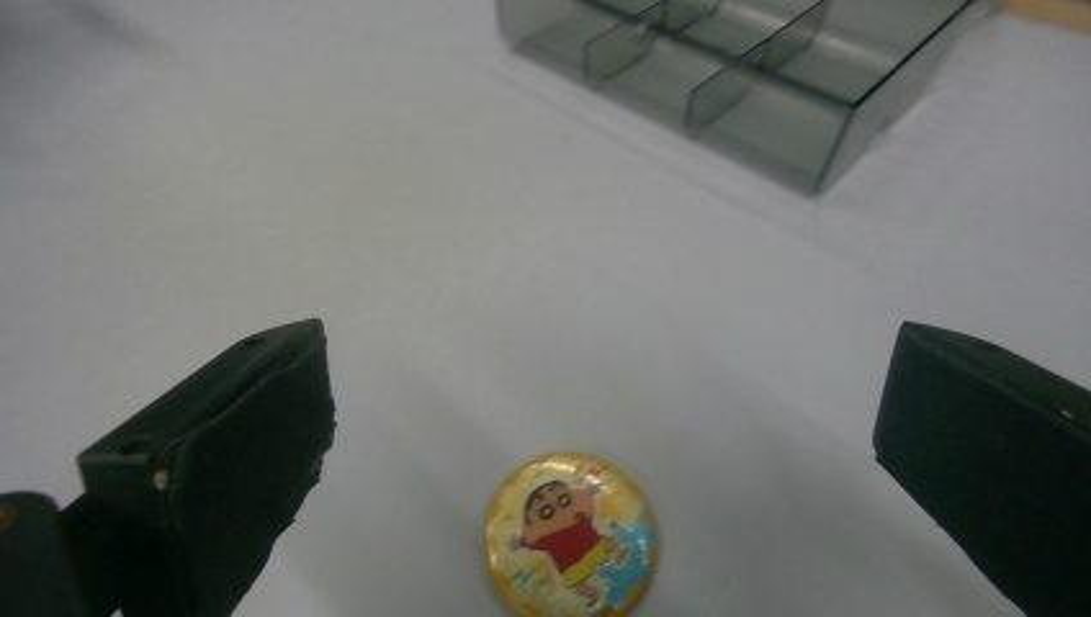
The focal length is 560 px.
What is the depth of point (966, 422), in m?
0.072
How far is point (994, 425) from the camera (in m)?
0.068
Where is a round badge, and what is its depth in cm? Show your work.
Position in the image: (569, 523)
Edge pixels: (485, 534), (654, 534)
Size in the image = 654 - 485 = 169 px
Actual size ≈ 4.4 cm
Depth = focal length × actual size / size in the image = 560 × 4.4 / 169 = 14.6 cm
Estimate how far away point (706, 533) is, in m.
0.147
